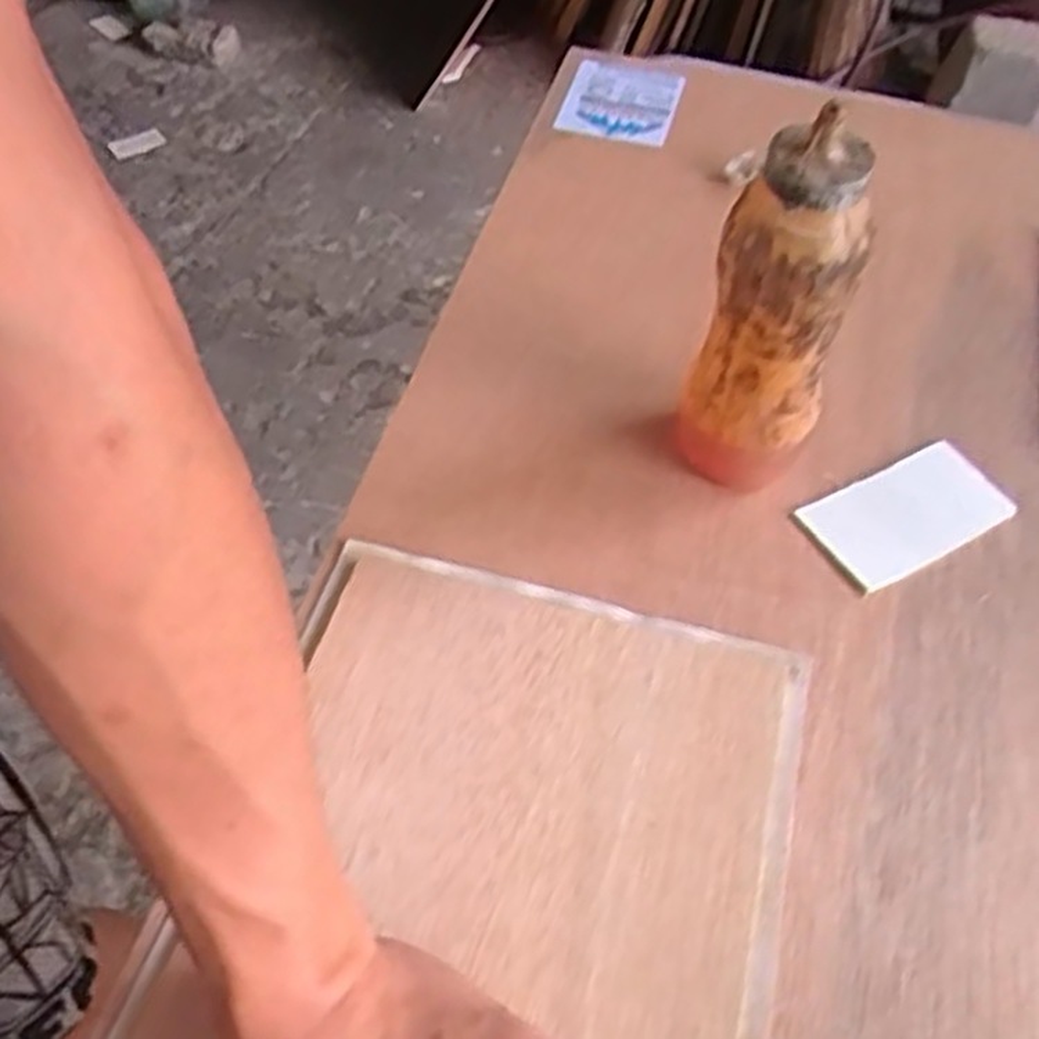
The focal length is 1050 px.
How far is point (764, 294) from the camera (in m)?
0.424
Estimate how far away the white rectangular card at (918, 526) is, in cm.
49.2
